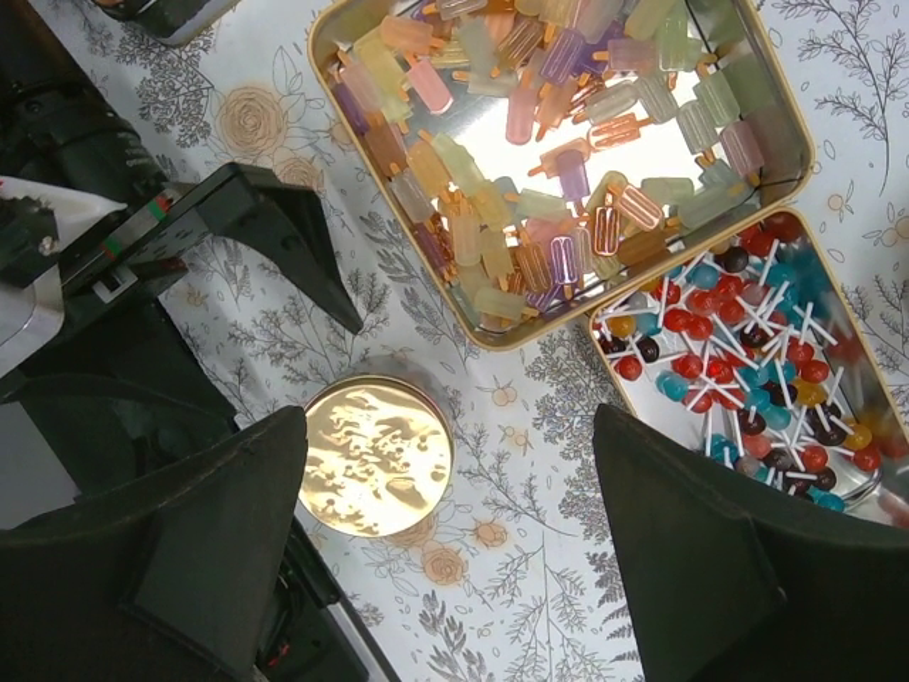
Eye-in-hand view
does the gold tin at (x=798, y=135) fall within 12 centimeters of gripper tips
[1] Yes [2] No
[2]
